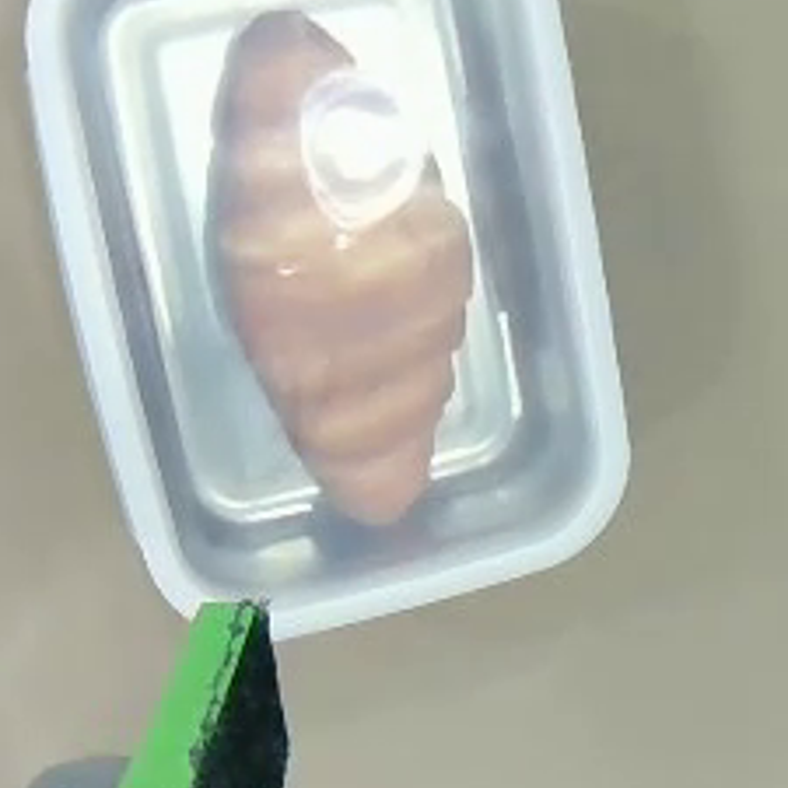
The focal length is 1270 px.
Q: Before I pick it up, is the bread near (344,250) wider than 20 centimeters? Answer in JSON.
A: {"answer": false}
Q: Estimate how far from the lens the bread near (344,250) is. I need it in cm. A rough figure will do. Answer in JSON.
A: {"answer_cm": 37}
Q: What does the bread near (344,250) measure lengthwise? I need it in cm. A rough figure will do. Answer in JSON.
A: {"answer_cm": 13}
